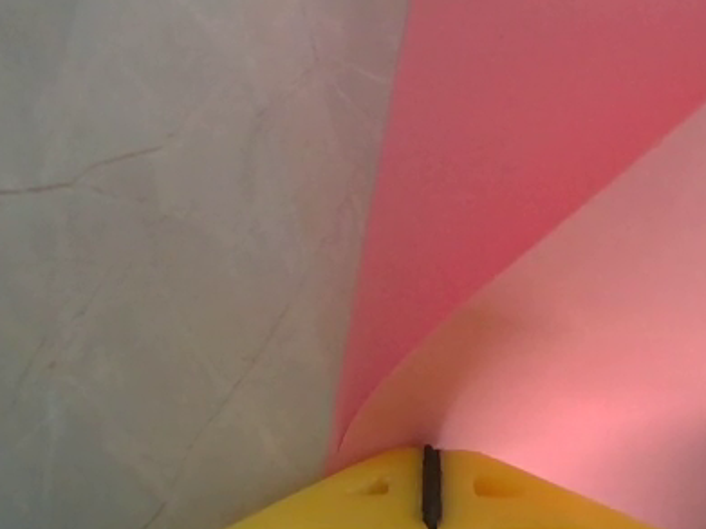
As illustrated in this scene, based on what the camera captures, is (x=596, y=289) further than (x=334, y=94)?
Yes

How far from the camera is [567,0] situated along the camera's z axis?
79 mm

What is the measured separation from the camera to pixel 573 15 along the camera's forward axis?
0.262 ft

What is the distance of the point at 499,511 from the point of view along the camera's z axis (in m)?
0.073

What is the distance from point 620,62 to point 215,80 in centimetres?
5.1

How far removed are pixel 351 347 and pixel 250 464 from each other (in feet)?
0.055

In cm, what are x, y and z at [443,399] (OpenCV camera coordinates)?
(1.2, 1.7, 9.0)

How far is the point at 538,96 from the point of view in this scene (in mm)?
81

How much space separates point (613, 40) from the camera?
84mm

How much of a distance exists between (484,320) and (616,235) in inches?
0.93

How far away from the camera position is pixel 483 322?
3.46 inches

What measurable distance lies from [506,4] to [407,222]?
2.7 cm

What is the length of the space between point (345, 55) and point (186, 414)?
0.131 ft

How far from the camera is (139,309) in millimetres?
69

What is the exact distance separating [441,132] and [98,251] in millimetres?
37

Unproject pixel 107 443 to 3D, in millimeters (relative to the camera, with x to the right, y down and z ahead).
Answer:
(-23, 17, 72)

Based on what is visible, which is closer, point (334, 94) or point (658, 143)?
point (334, 94)

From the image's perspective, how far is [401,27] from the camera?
7.3 centimetres

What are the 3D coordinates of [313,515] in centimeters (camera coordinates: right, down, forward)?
(-0.4, 2.5, 7.4)

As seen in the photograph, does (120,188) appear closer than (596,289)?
Yes

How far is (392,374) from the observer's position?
0.281 ft
